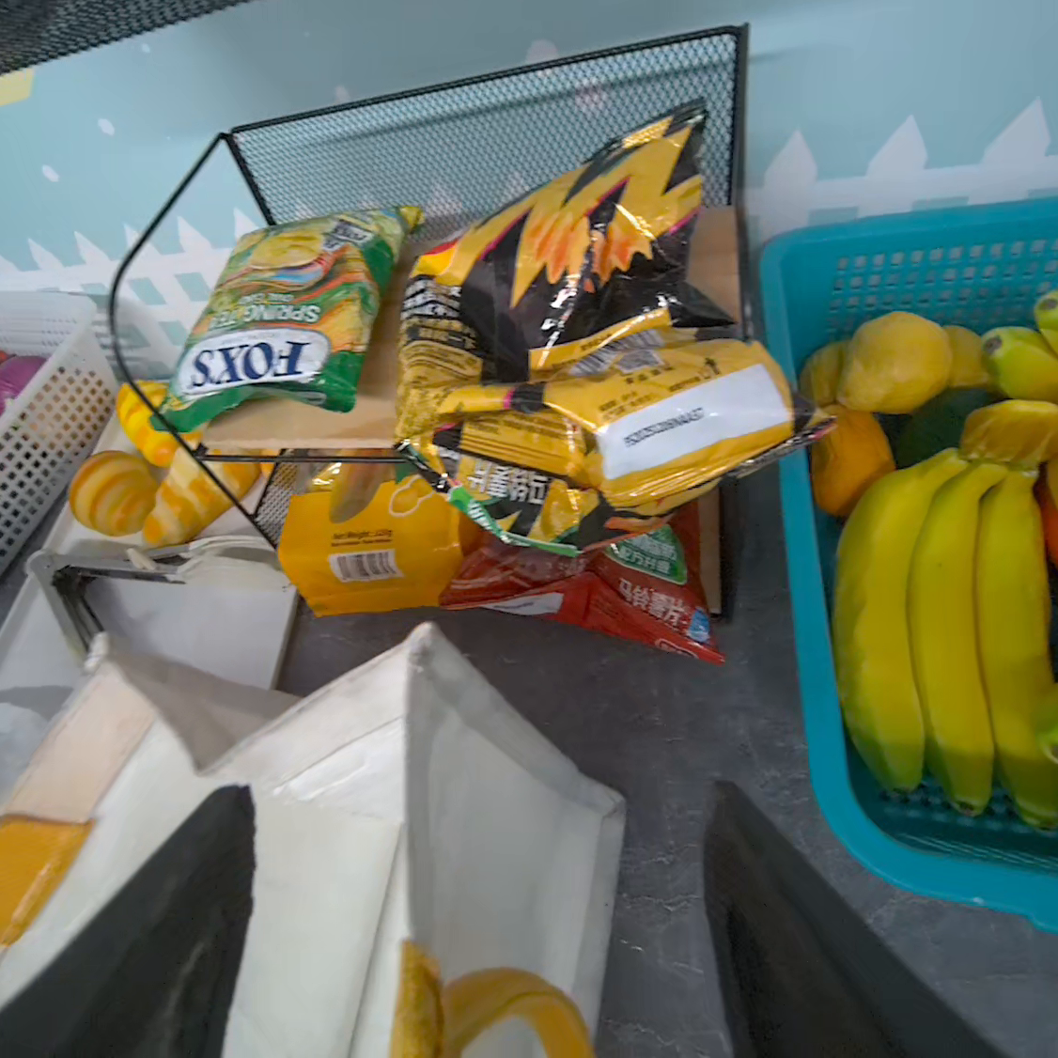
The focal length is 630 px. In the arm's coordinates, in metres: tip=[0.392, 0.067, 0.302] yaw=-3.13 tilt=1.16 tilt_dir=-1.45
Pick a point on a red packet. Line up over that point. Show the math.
Red packet: at (588, 595)
Spot straight below the gripper: (613, 960)
Error right in the image ≈ 0.012 m (as if seen from straight overhead; perspective puts the point's pixel left of the landing spot)
Error up in the image ≈ 0.165 m
Image right, in the arm's axes = (cos(yaw), sin(yaw)) = (cos(-3.13), sin(-3.13)) = (-1.000, -0.012)
Image up, in the arm's axes = (-sin(yaw), cos(yaw)) = (0.012, -1.000)
Move = error right × image right + error up × image up = 0.012 × (-1.000, -0.012) + 0.165 × (0.012, -1.000) = (-0.010, -0.165) m
Target = tip + move = (0.392, 0.067) + (-0.010, -0.165) = (0.382, -0.098) m
Length of the move = √((-0.010)² + (-0.165)²) = 0.165 m
Lined up before moving (within 0.02 m)? 0.165 ≥ 0.02, so no
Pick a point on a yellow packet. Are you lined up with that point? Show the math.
Yellow packet: at (363, 548)
Spot straight below the gripper: (613, 960)
Error right in the image ≈ -0.123 m
Error up in the image ≈ 0.195 m
Image right, in the arm's axes = (cos(yaw), sin(yaw)) = (cos(-3.13), sin(-3.13)) = (-1.000, -0.012)
Image up, in the arm's axes = (-sin(yaw), cos(yaw)) = (0.012, -1.000)
Move = error right × image right + error up × image up = -0.123 × (-1.000, -0.012) + 0.195 × (0.012, -1.000) = (0.125, -0.194) m
Target = tip + move = (0.392, 0.067) + (0.125, -0.194) = (0.517, -0.127) m
Length of the move = √(0.125² + (-0.194)²) = 0.231 m
Lined up (within 0.02 m)? 0.231 ≥ 0.02, so no
